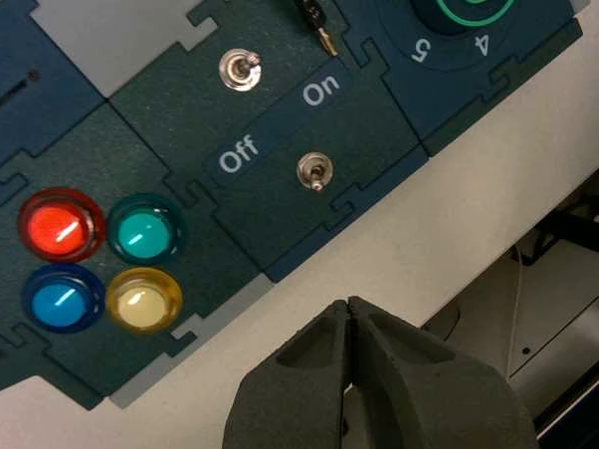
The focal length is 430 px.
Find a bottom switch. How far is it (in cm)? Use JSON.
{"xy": [314, 171], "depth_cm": 20.1}
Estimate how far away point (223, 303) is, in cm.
21.1
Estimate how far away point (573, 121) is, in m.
0.33
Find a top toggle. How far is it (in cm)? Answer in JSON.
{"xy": [239, 70], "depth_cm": 18.1}
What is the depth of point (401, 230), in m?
0.32
